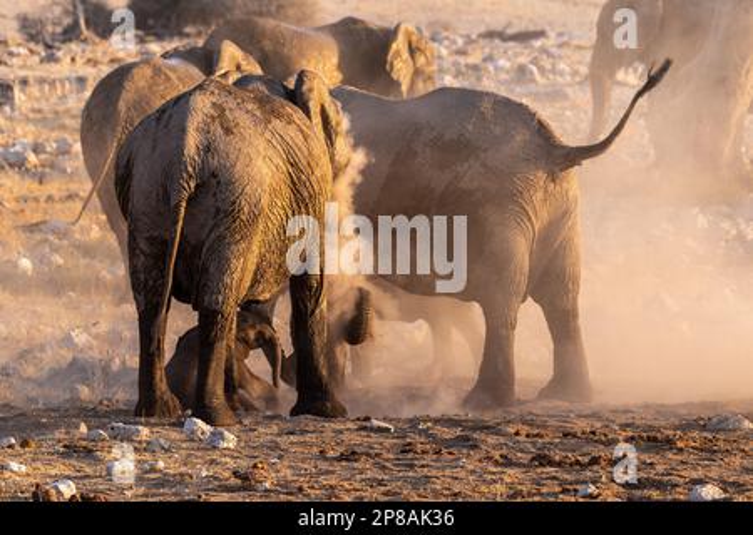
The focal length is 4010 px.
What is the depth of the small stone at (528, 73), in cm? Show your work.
Opposite edges: (515, 75), (540, 75)
True size: about 26.9 cm
Size in pixels = 540 - 515 = 25 px
Depth = focal length * true size / size in pixels = 4010 * 26.9 / 25 = 4314.8 cm
